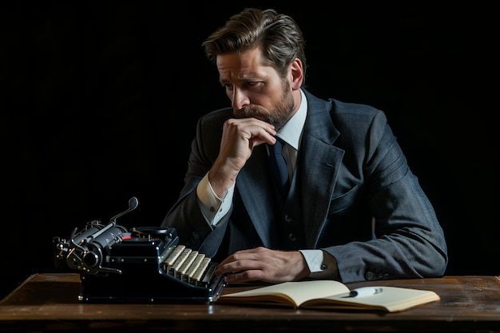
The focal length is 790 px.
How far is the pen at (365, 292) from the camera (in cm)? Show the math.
Edge pixels: (347, 294), (382, 289)
Physical span across the view ≈ 11.5 cm
Span in pixels = √((382 - 347)² + (294 - 289)²) = 35 px
Depth = focal length × physical span / span in pixels = 790 × 11.5 / 35 = 259.6 cm
